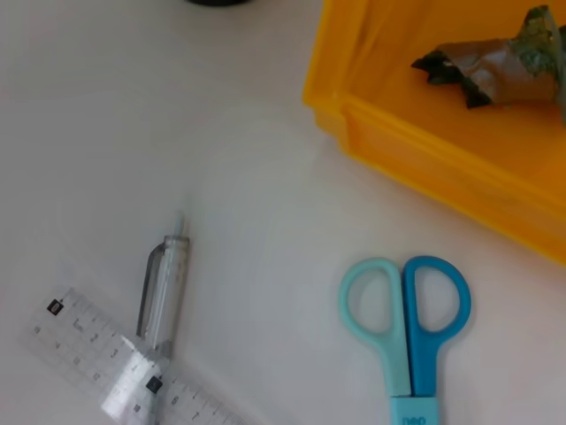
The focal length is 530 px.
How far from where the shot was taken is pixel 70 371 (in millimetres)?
219

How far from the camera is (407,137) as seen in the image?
0.587ft

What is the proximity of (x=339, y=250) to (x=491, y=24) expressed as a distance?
12.6 cm

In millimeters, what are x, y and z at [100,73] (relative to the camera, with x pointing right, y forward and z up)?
(-89, 254, 66)

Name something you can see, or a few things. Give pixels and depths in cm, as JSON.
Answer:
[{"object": "pen", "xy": [164, 287], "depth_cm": 22.4}, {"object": "scissors", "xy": [407, 310], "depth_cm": 21.8}, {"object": "ruler", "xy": [116, 376], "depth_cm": 21.7}, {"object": "trash can", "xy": [424, 133], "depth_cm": 17.6}]

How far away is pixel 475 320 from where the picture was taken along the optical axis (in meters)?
0.219

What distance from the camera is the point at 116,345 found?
22.1cm

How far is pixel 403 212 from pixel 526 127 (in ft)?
0.216

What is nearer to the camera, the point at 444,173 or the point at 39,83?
the point at 444,173

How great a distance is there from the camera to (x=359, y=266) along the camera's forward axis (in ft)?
0.732

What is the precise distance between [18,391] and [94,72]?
0.474ft

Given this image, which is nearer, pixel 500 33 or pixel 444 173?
pixel 444 173

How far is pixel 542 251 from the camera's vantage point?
0.200 m

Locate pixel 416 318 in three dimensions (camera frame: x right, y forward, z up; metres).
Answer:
(0.051, 0.217, -0.042)

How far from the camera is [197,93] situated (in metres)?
0.249

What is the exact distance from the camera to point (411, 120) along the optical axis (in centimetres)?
23.9

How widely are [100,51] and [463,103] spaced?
170 millimetres
